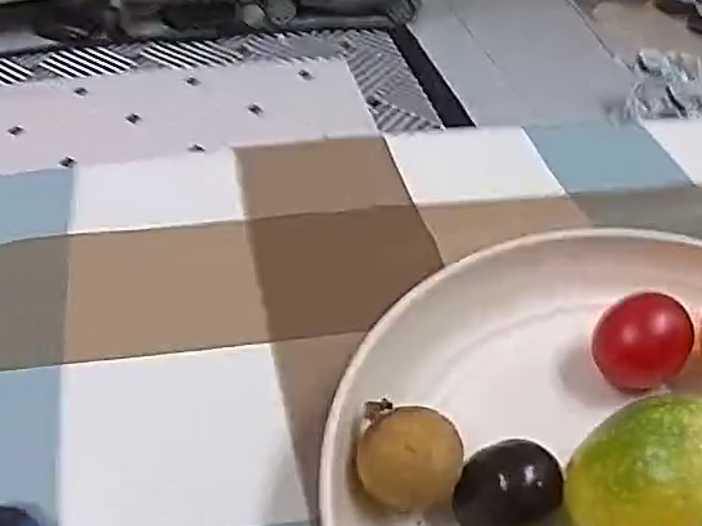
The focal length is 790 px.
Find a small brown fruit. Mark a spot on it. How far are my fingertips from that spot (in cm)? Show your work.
Where the fingertips would meet: pixel (372, 490), depth ≈ 13.1 cm
Small brown fruit: pixel (408, 453), depth ≈ 17.9 cm
Ahead = object depth - fingertip depth = 17.9 - 13.1 = 4.8 cm
Right of the fingertips ≈ 0.8 cm
Down from the fingertips ≈ 0.4 cm
Straight-line distance = √(ahead² + right² + down²) = √(4.8² + 0.8² + 0.4²) = 4.9 cm
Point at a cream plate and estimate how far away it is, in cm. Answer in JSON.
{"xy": [486, 342], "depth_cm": 23.2}
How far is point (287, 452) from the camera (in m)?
0.211
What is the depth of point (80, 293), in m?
0.251
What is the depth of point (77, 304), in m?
0.246
